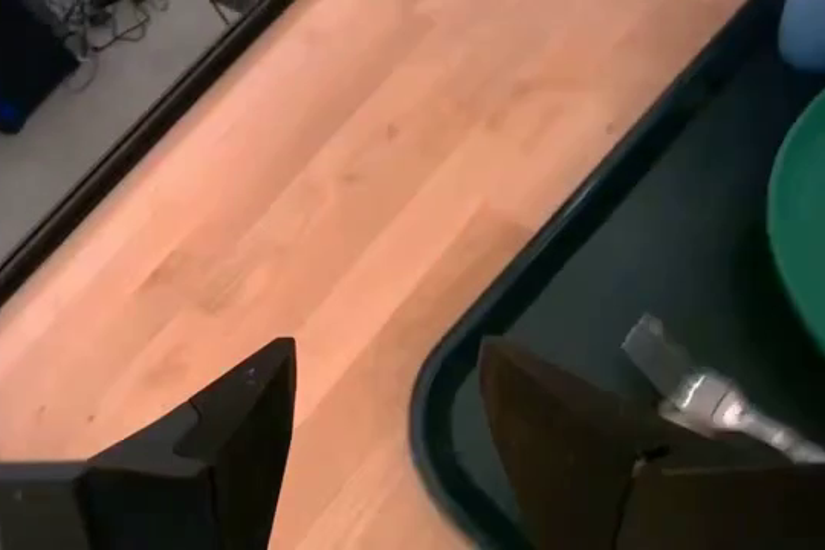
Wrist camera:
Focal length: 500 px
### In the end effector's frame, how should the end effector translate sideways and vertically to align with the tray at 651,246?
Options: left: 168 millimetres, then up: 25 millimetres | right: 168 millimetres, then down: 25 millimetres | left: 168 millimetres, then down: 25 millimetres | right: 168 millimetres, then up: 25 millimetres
right: 168 millimetres, then down: 25 millimetres

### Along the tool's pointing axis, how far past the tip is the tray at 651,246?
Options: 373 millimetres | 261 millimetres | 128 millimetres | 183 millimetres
183 millimetres

